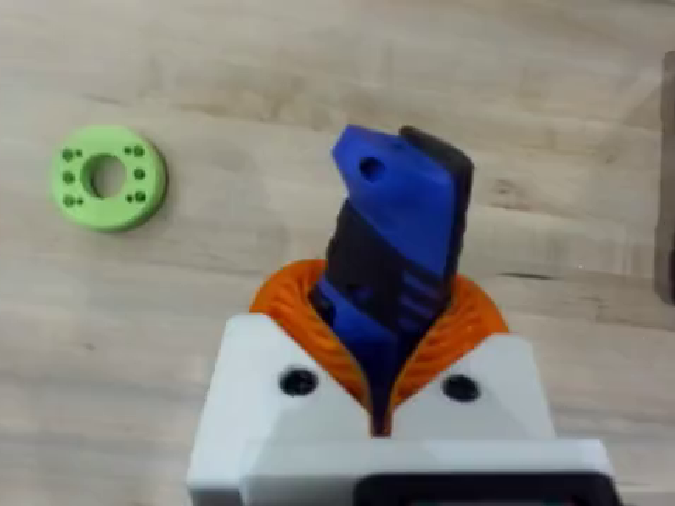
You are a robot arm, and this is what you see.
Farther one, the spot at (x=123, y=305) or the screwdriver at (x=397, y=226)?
the spot at (x=123, y=305)
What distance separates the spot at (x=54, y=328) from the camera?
0.456 metres
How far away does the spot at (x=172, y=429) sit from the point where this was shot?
0.455 metres
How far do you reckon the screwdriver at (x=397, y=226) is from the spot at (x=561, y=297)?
0.384 metres
